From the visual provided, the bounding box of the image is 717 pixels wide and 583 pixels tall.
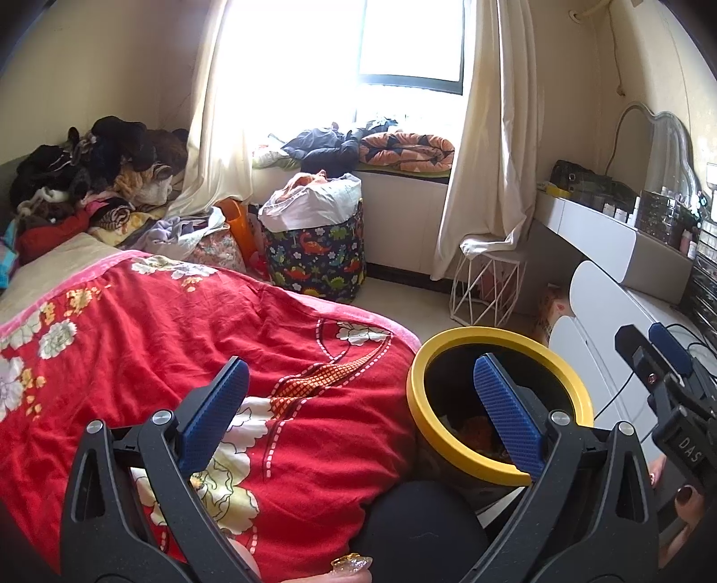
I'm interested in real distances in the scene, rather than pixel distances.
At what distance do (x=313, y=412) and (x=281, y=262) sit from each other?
114.6 centimetres

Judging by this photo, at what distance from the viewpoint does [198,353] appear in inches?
12.89

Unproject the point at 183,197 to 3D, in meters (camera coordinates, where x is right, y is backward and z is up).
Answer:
(-1.104, -1.432, 0.561)

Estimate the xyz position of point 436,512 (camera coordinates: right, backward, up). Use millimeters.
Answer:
(72, -183, -210)

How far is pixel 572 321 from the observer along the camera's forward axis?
67.0cm

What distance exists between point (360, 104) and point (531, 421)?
2426 millimetres

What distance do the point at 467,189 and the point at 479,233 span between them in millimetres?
236

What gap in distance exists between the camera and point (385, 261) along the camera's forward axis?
1.676 meters

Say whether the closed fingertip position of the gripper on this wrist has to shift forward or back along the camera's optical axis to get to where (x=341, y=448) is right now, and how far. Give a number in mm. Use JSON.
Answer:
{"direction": "forward", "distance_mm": 113}

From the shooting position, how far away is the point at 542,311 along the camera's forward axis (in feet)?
3.729

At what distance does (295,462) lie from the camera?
21.4 cm

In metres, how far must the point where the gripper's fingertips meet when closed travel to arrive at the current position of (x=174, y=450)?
0.093

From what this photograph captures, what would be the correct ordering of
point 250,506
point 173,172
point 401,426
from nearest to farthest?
point 250,506 < point 401,426 < point 173,172

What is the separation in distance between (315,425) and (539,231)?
148.2 centimetres

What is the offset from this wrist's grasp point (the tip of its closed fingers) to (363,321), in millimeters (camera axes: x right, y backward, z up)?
(9, -323, -25)

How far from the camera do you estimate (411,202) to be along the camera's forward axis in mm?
1476

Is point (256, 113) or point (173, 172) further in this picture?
point (256, 113)

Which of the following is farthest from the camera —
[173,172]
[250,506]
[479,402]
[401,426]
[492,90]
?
[173,172]

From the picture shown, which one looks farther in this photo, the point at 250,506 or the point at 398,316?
the point at 398,316

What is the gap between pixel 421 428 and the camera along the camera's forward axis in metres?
0.254

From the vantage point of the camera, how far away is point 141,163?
113.1cm

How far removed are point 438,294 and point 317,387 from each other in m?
1.399

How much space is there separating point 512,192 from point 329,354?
3.750 ft

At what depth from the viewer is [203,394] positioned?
0.259 feet

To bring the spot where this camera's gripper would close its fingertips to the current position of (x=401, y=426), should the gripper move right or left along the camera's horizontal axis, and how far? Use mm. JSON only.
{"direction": "right", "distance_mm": 52}

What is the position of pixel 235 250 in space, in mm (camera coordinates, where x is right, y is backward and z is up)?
(-724, -1510, 208)

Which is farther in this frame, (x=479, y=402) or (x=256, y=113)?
(x=256, y=113)
